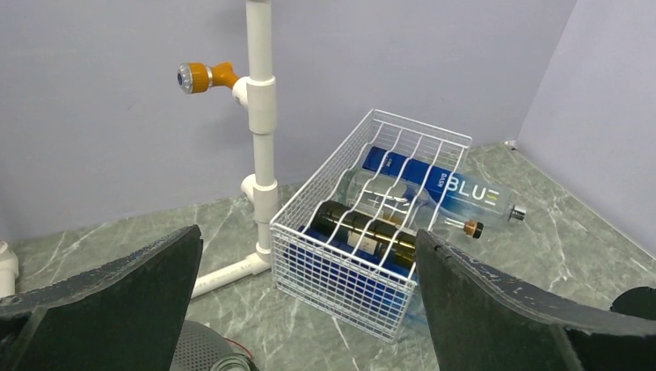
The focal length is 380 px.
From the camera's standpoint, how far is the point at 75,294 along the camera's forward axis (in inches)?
3.07

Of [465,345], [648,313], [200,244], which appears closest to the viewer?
[465,345]

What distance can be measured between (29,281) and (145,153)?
0.278m

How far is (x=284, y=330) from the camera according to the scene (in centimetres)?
54.3

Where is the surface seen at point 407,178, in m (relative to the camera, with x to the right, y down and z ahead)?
(0.144, -0.013, 0.693)

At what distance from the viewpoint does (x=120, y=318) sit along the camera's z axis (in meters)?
0.088

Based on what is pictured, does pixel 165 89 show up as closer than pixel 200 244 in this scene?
No

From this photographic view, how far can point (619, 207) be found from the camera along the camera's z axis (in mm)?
785

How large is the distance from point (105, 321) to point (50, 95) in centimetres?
60.3

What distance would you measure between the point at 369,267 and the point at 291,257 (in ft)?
0.384

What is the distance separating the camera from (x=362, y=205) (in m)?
0.623

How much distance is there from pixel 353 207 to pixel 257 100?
0.245 metres

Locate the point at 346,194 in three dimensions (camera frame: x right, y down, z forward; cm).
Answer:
(3.2, 1.6, 65.5)

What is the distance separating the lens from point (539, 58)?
0.852m

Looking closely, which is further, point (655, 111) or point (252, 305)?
point (655, 111)

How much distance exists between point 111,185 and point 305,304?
0.397 metres

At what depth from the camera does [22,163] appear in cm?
57.9

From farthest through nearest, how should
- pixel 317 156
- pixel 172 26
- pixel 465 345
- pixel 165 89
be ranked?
pixel 317 156 > pixel 165 89 > pixel 172 26 > pixel 465 345

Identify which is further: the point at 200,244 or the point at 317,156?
the point at 317,156

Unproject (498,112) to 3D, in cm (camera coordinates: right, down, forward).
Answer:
(40.7, -17.3, 91.2)

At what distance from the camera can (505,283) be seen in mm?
93

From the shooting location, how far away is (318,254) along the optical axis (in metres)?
0.492

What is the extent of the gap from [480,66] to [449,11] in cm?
15.9
